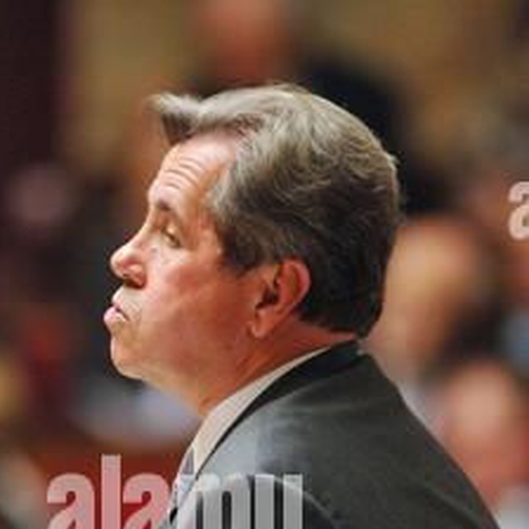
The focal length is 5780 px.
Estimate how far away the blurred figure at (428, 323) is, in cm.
1021.1
